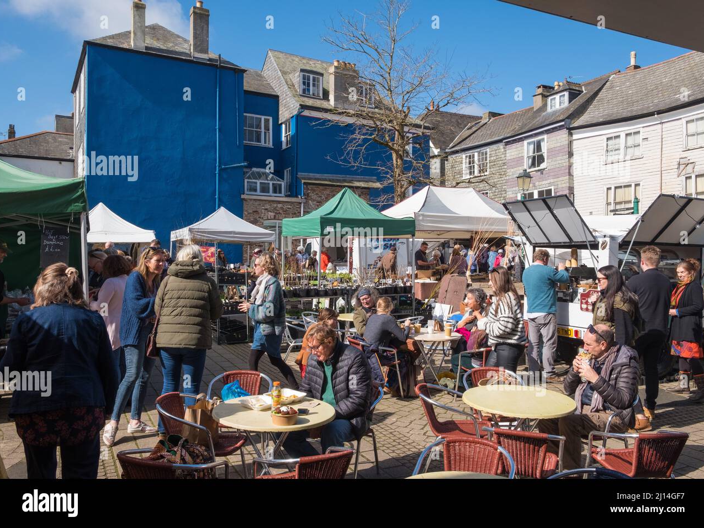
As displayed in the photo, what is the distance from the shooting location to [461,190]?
44.1 feet

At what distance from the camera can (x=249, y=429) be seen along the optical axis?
333cm

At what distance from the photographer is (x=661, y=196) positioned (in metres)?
7.84

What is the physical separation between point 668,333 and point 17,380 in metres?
7.75

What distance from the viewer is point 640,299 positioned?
640 cm

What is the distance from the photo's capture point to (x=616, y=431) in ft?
13.4

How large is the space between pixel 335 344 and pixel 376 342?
2.25 metres

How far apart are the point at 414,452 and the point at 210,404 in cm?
206

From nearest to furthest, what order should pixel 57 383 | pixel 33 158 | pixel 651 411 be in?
pixel 57 383
pixel 651 411
pixel 33 158

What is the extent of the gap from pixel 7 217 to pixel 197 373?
14.5ft

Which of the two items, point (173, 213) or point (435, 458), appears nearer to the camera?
point (435, 458)

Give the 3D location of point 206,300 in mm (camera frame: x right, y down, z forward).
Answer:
(-1344, 335, 4769)

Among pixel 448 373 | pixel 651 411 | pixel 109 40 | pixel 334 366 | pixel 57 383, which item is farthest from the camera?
pixel 109 40

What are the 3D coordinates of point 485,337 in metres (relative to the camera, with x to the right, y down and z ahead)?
(1.71, 0.94, 6.62)

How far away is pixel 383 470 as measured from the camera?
4335 millimetres

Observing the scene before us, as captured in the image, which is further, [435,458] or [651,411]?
[651,411]

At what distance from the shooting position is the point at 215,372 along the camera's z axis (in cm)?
771

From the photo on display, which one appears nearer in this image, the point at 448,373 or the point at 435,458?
the point at 435,458

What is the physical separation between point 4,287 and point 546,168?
23469 mm

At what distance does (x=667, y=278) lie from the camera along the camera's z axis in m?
6.28

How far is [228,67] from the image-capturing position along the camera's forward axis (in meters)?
21.7

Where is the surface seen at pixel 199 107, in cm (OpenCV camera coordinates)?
(-625, -638, 2106)

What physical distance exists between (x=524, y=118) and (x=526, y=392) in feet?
85.2
